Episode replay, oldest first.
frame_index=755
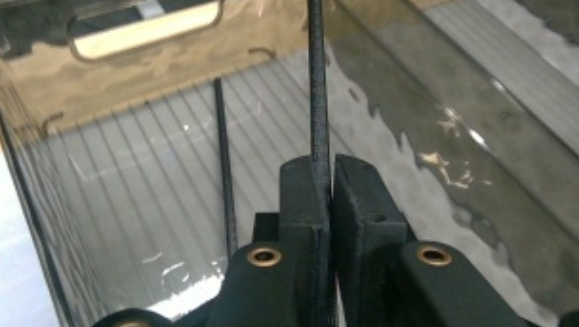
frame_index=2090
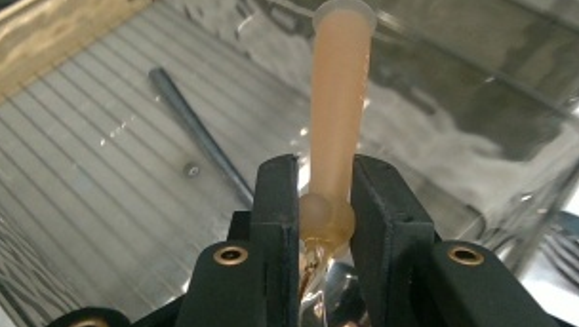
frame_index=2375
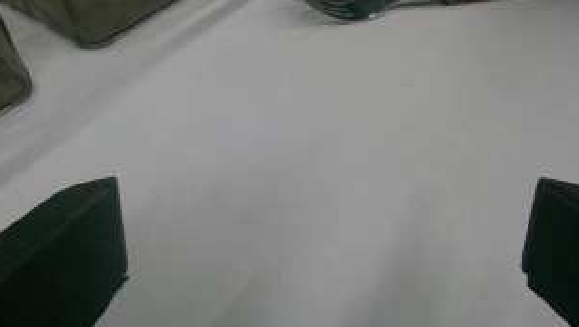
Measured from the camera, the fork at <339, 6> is 23.8 cm away.
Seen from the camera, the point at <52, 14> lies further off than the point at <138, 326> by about 7.1 cm.
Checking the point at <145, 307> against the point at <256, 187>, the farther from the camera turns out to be the point at <256, 187>.
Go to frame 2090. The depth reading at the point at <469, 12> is 17.4 cm.
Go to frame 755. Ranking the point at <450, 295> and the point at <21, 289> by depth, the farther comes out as the point at <21, 289>.
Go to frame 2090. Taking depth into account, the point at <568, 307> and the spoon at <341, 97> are 15.5 cm apart.
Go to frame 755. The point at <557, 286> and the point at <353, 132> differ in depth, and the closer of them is the point at <557, 286>.
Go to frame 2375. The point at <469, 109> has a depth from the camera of 19.9 cm.
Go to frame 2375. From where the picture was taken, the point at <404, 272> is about 14.4 cm away.
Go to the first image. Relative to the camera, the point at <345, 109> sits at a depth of 24.4 cm.
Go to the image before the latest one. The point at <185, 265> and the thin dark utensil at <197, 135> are 6.8 cm apart.
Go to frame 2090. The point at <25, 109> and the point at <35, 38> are 4.3 cm apart.
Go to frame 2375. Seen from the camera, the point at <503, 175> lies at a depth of 17.5 cm.
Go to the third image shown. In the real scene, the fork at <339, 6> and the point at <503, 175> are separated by 13.0 cm, point to point.
